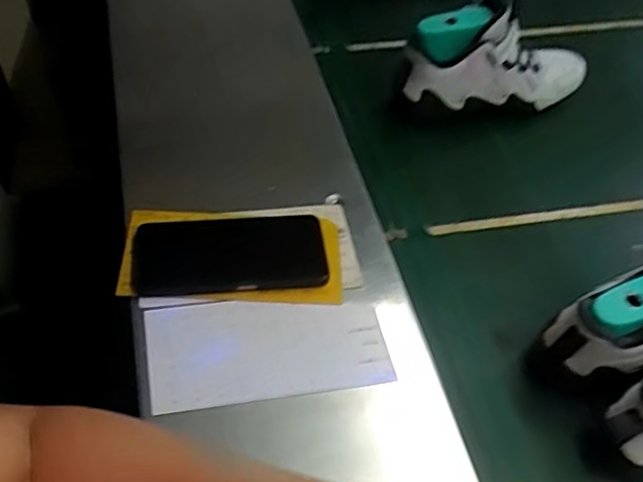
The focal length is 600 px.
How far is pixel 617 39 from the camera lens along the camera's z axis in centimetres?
85.1

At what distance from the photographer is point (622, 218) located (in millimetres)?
649

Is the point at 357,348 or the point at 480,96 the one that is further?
the point at 480,96

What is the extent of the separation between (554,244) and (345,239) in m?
0.213

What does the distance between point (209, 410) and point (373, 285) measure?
0.181 meters

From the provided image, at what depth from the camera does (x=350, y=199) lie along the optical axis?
0.601m

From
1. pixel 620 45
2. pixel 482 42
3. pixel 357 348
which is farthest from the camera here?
pixel 620 45

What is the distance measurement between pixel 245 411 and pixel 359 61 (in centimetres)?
52.4

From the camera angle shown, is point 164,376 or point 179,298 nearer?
point 164,376

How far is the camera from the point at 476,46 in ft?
2.176

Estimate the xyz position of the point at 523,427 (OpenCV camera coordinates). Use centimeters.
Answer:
(17.2, 16.2, 52.4)

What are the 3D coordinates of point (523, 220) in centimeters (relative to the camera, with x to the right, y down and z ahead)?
(20.5, -1.8, 65.4)

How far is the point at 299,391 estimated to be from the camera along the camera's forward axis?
18.15 inches

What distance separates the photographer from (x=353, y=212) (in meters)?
0.596

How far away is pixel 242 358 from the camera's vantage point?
469 mm

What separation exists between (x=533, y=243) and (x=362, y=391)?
26.2cm

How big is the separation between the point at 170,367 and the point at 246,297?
3.53 inches

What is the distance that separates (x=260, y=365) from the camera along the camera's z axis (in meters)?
0.469

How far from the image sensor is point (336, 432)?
0.445 metres

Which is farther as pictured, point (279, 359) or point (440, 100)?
point (440, 100)

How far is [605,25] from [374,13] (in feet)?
1.036

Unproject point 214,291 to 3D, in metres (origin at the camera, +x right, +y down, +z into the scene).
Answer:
(-0.093, 0.044, 0.507)

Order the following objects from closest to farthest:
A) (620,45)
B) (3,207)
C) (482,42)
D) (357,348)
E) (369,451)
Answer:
(369,451)
(357,348)
(482,42)
(620,45)
(3,207)
